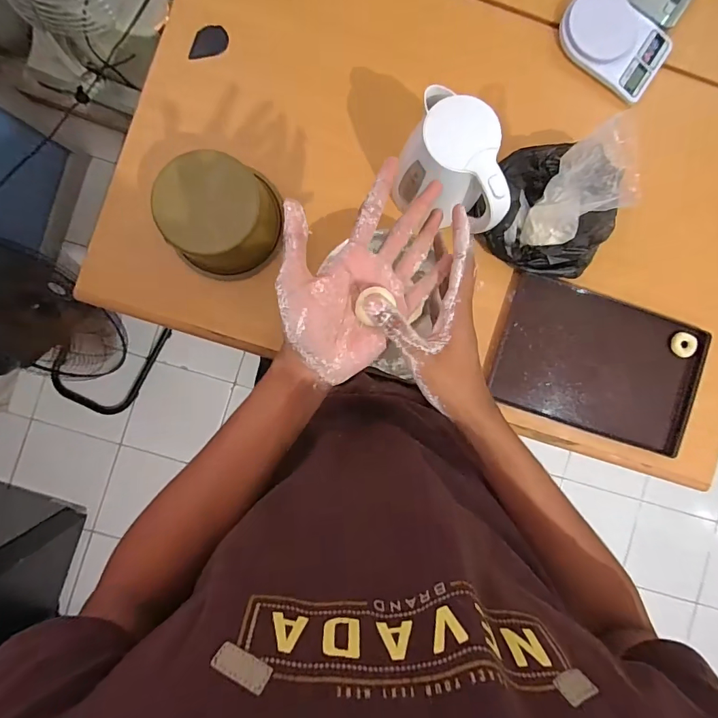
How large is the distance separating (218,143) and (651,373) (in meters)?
0.890

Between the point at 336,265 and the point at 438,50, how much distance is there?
2.105 ft

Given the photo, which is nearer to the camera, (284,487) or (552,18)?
(284,487)

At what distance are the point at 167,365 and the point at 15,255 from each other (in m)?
0.507

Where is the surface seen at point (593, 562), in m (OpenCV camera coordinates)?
(0.202, 0.172, 0.370)

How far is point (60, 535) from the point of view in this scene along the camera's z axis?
1336 millimetres

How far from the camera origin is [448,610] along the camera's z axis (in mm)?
222

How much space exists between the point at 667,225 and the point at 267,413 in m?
0.889

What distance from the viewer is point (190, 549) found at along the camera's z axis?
35.0 centimetres

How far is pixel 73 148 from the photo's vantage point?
1345mm

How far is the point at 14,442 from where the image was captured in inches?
58.26

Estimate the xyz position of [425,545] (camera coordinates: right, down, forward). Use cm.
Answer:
(4.3, 11.5, 27.6)

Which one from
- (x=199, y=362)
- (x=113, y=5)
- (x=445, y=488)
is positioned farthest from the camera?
(x=199, y=362)

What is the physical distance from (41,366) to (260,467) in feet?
3.651

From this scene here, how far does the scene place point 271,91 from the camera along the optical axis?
0.728 metres

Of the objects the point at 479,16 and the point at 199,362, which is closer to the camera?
the point at 479,16

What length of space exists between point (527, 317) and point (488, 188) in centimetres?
29.9

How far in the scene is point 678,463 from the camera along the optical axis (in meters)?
0.753

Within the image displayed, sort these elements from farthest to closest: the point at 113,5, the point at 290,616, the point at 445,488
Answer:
1. the point at 113,5
2. the point at 445,488
3. the point at 290,616

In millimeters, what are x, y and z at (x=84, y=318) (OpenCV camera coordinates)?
(-767, -122, 1244)

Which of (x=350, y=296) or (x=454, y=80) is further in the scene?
(x=454, y=80)

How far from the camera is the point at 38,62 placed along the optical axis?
1317 mm

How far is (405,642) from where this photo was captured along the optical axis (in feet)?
0.706
